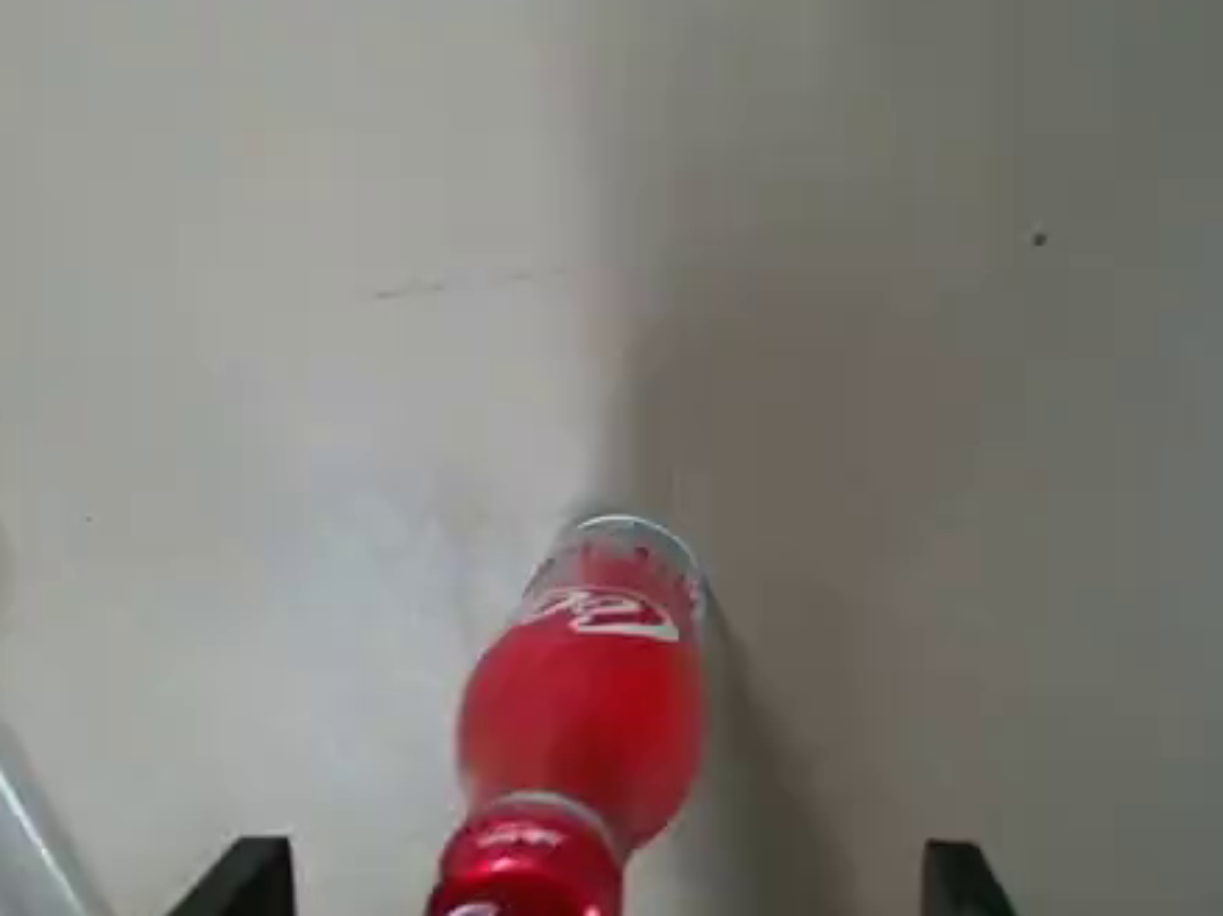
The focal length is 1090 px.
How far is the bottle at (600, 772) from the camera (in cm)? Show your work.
True size ≈ 4.7 cm
Edge pixels: (459, 749), (690, 787)
Apparent size = sqrt((690 - 459)^2 + (787 - 749)^2) = 234 px
Distance = focal length * true size / apparent size = 1090 * 4.7 / 234 = 21.9 cm
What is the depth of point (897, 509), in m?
0.327
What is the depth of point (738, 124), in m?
0.308
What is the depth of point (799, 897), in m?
0.352
